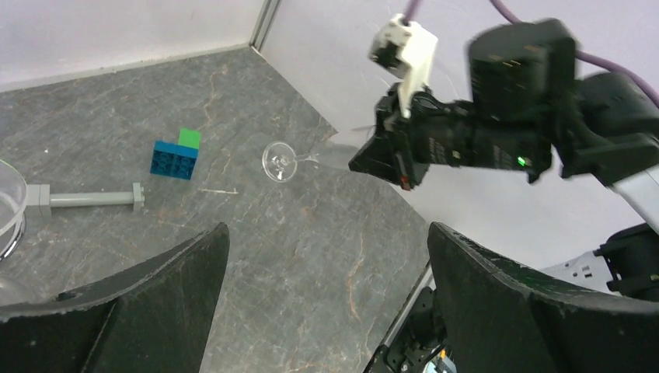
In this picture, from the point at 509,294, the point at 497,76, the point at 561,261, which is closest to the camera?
the point at 509,294

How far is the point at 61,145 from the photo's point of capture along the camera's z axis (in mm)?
507

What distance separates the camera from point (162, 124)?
617 mm

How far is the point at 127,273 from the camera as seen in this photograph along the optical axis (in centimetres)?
9.0

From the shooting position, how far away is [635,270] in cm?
36.6

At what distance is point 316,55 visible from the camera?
0.85 meters

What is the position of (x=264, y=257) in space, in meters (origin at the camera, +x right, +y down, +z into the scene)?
(-0.119, 0.118, 0.568)

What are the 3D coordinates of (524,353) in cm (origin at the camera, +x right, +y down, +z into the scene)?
(4.3, 3.7, 7.5)

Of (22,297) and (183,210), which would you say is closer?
(22,297)

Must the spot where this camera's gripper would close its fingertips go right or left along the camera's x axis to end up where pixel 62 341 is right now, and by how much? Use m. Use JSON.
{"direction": "left", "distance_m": 0.044}

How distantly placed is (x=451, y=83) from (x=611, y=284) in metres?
0.47

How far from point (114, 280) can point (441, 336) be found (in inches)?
23.00

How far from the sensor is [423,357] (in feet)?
1.95

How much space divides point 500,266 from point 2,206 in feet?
0.68

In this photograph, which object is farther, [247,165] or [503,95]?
[247,165]

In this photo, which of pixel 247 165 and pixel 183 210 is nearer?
pixel 183 210

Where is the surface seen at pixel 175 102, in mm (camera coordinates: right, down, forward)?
(-315, -167, 659)

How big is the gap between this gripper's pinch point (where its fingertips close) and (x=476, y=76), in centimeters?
17.3

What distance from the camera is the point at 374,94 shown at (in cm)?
80.8

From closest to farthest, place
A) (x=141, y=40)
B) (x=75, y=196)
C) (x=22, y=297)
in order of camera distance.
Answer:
1. (x=22, y=297)
2. (x=75, y=196)
3. (x=141, y=40)

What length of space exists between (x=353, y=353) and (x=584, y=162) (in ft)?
1.47

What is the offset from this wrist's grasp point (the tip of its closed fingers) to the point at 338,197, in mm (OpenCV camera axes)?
(10, 3, 584)

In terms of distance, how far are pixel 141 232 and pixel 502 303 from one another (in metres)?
0.53

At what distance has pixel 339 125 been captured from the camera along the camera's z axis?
88.0 cm

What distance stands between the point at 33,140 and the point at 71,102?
9.6 centimetres

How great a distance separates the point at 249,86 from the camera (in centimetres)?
79.7

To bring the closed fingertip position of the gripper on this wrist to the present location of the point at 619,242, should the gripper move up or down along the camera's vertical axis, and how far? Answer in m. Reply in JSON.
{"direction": "down", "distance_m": 0.045}
